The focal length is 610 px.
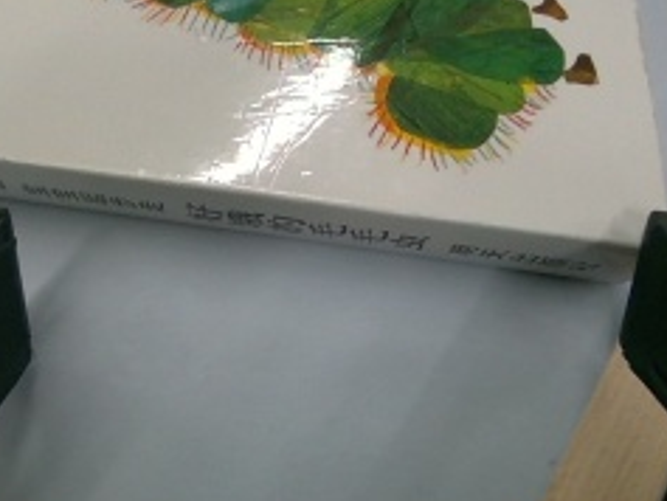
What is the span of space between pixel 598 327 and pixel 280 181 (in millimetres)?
63

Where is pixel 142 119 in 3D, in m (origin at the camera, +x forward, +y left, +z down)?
(0.085, 0.027, -0.019)

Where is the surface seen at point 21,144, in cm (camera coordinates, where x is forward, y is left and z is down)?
(8.2, 4.4, -1.5)

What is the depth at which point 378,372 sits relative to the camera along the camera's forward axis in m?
0.10

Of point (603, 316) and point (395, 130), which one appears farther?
point (603, 316)

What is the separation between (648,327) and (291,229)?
5.0 centimetres

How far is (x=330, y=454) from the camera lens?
0.10 m

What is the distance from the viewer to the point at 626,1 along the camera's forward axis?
0.344ft

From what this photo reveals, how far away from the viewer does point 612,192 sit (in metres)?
0.09

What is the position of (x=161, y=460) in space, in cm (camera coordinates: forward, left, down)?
(9.3, 2.7, 3.2)

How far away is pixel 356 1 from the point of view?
9.6cm

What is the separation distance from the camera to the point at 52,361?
96mm

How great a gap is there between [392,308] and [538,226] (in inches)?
1.17

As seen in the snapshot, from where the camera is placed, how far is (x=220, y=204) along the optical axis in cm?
8.7

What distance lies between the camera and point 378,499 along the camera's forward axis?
0.311ft

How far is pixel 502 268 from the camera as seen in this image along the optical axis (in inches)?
4.38

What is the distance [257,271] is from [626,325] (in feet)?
0.19

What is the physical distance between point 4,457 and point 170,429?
0.084 ft
